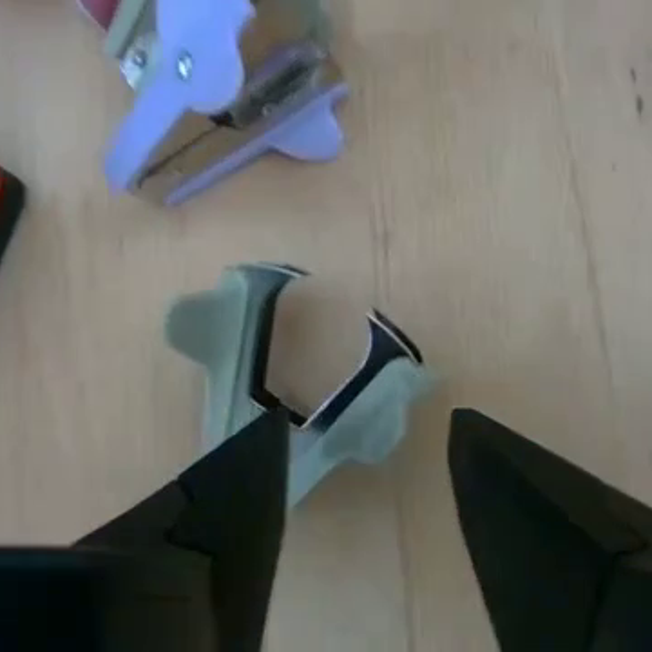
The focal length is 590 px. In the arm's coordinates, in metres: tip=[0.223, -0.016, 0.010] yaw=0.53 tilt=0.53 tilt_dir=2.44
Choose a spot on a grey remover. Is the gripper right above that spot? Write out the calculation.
Grey remover: at (359, 428)
Spot straight below the gripper: (373, 432)
Offset right in the picture ≈ -0.003 m
Offset up in the picture ≈ 0.002 m
Picture right, in the arm's axes = (cos(yaw), sin(yaw)) = (cos(0.53), sin(0.53)) = (0.863, 0.506)
Picture up, in the arm's axes = (-sin(yaw), cos(yaw)) = (-0.506, 0.863)
Move = offset right × picture right + offset up × picture up = -0.003 × (0.863, 0.506) + 0.002 × (-0.506, 0.863) = (-0.004, 0.000) m
Goal = tip + move = (0.223, -0.016) + (-0.004, 0.000) = (0.219, -0.016) m
Distance to move = √((-0.004)² + 0.000²) = 0.004 m
Lined up (within 0.02 m)? 0.004 < 0.02, so yes
